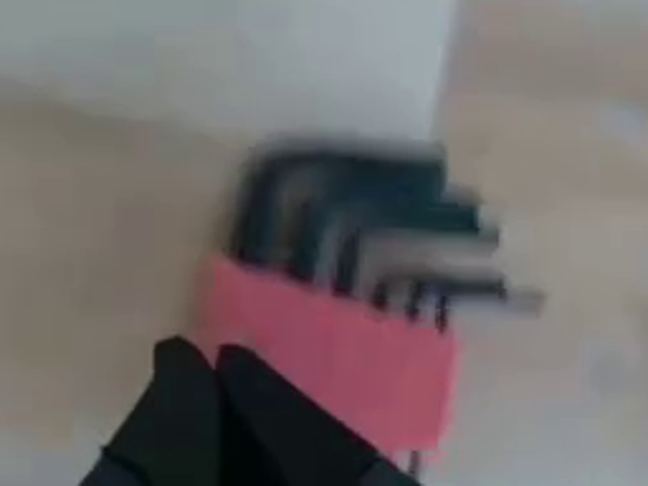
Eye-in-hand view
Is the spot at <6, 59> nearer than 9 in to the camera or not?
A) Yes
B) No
A
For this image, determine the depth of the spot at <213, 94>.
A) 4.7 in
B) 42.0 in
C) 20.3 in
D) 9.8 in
A
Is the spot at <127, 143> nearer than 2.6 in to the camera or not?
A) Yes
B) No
B
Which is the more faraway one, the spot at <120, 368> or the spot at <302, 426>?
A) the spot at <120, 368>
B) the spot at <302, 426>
A
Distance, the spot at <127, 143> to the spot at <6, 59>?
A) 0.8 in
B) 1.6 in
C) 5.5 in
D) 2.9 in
A
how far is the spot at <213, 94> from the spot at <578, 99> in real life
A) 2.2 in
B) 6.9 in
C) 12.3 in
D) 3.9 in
A
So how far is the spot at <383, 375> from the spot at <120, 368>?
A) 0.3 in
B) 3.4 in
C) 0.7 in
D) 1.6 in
D
